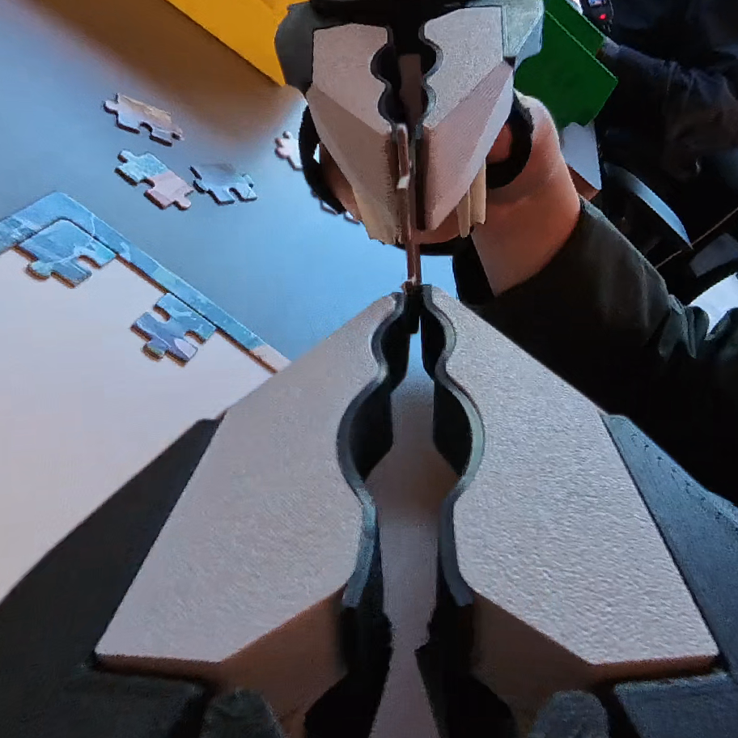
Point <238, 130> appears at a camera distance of 0.478 metres.
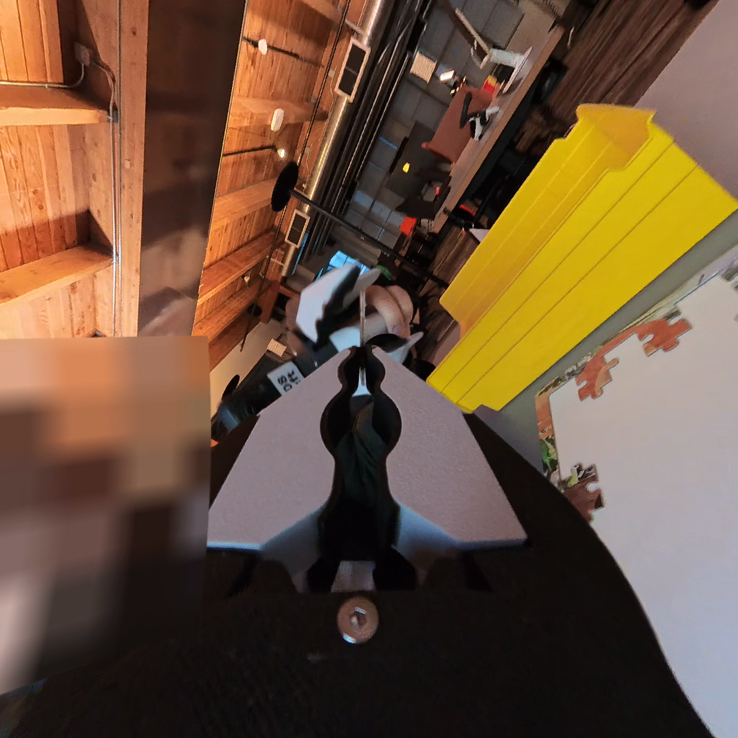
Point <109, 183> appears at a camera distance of 2.919 metres.
